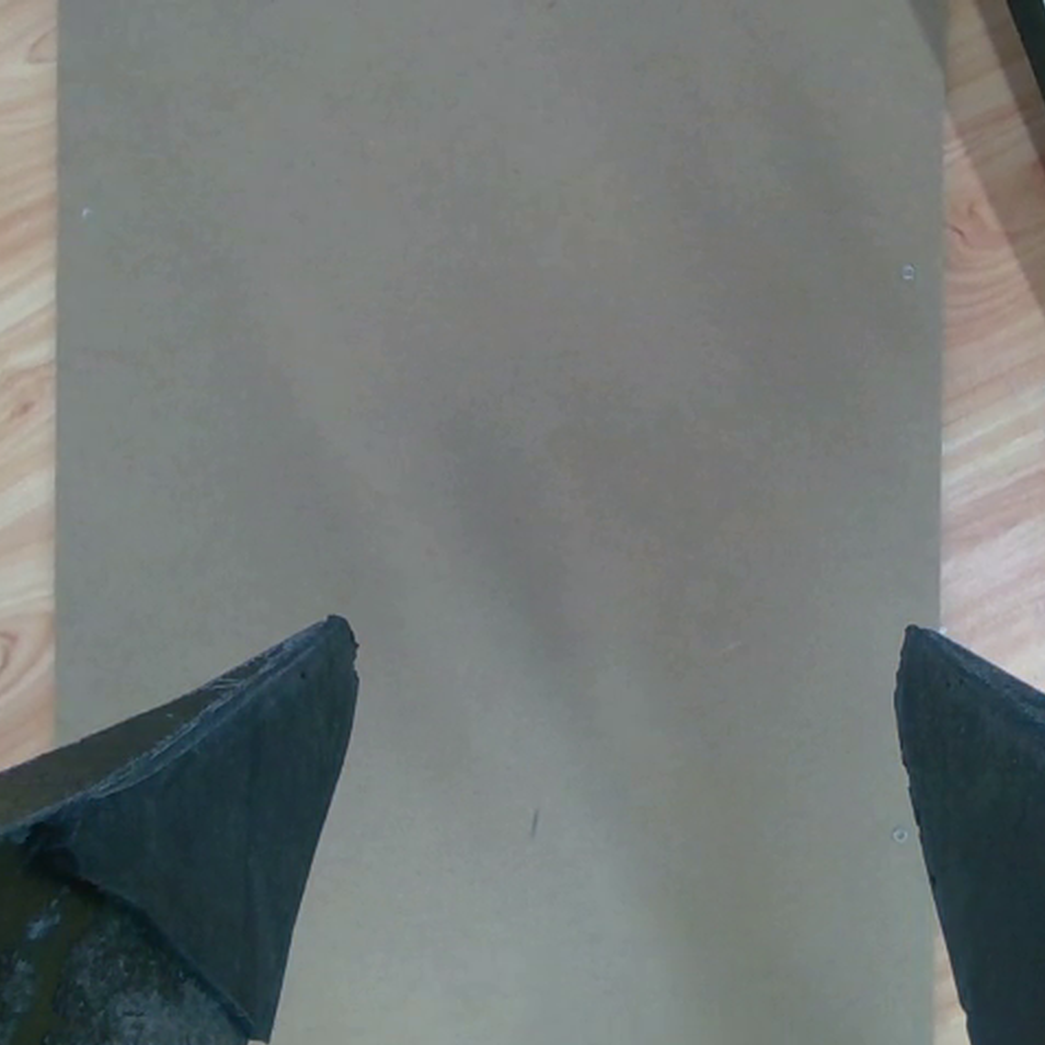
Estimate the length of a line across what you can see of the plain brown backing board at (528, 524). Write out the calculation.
Actual size ≈ 30.6 cm
Opposite edges: (60, 524), (938, 524)
Size in the image = 938 - 60 = 878 px
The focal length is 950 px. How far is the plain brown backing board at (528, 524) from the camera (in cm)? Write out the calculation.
Depth = focal length · actual size / size in the image = 950 · 30.6 / 878 = 33.1 cm
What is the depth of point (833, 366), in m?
0.321
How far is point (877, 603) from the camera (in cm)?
32.1
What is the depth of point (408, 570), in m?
0.327
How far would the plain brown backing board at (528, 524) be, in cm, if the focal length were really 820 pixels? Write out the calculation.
Depth = focal length · actual size / size in the image = 820 · 30.6 / 878 = 28.6 cm
